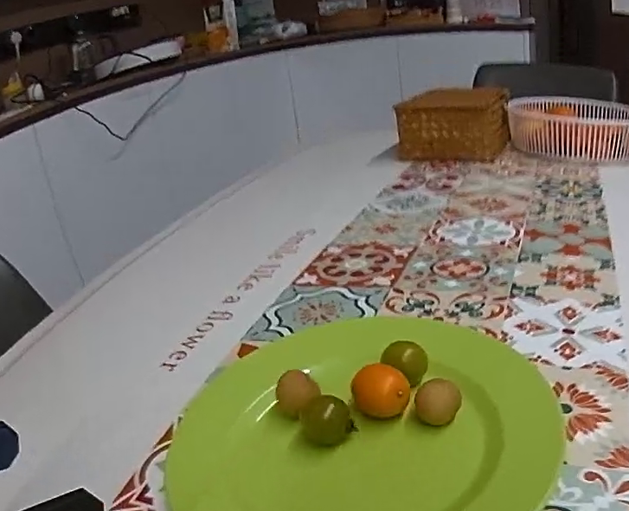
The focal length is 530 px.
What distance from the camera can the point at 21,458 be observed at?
341 millimetres

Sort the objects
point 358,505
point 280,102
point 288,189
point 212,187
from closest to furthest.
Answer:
point 358,505 → point 288,189 → point 212,187 → point 280,102

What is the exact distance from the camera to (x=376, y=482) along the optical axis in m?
0.25

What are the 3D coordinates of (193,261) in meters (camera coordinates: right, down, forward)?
(-0.139, 0.003, 0.608)

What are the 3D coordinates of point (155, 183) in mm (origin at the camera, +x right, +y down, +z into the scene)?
(-428, -212, 1399)

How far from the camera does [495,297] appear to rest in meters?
0.41

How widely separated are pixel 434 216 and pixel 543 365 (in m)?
0.30

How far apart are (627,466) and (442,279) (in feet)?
0.81

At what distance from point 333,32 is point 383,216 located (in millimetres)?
1611

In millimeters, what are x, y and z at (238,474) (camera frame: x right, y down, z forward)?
(-44, 116, 272)

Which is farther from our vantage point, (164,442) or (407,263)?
(407,263)

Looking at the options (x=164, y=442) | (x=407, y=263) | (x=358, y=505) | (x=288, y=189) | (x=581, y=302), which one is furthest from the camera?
(x=288, y=189)

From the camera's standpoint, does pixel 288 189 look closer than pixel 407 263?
No

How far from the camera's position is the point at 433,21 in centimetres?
184.3

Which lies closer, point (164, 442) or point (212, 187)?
point (164, 442)

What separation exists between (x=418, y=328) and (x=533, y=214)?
302 mm

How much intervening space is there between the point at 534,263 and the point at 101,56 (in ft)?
5.15

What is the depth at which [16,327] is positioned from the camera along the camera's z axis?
1.856ft

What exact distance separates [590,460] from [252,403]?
0.20 m

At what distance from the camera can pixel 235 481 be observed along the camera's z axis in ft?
0.87

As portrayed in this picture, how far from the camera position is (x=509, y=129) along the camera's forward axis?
2.910 ft

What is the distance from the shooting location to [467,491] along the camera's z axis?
0.23 m

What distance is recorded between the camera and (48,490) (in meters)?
0.30
